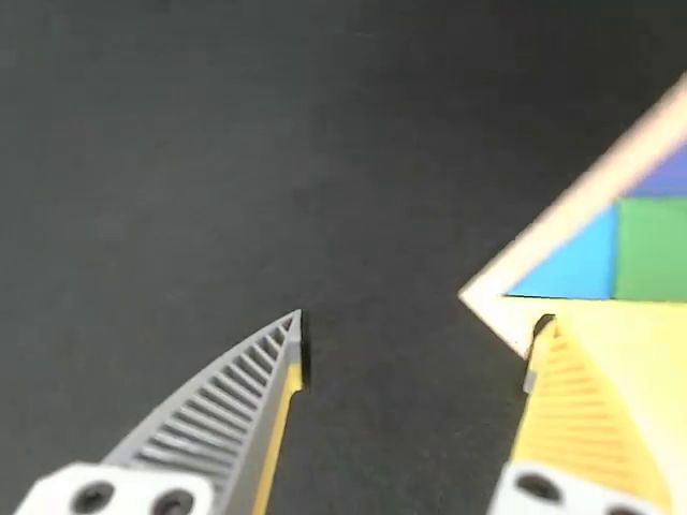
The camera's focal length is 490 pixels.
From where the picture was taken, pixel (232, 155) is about 19.7 centimeters away.
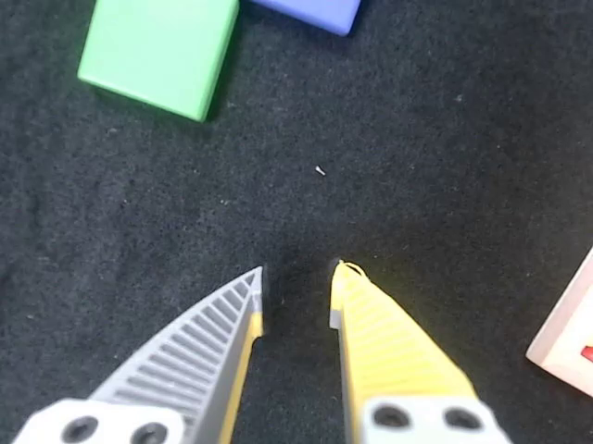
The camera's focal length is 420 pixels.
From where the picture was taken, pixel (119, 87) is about 11.9 centimeters away.
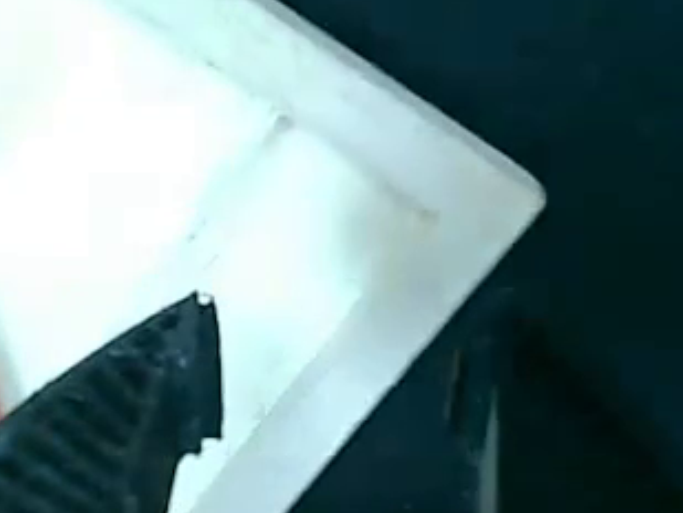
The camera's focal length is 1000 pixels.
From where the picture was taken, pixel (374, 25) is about 13.0 centimeters away.
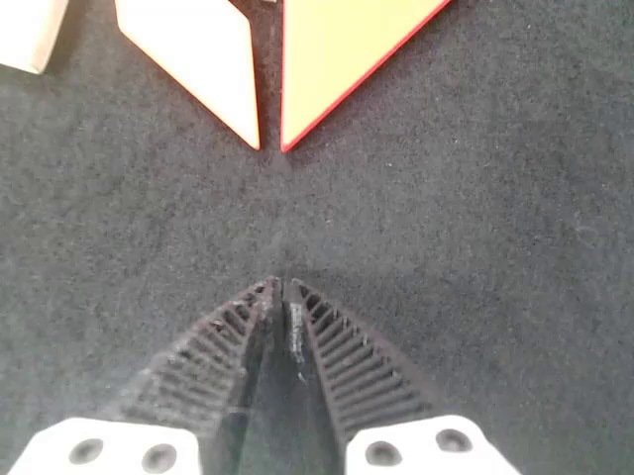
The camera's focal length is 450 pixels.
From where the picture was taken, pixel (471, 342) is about 13.7 centimeters away.
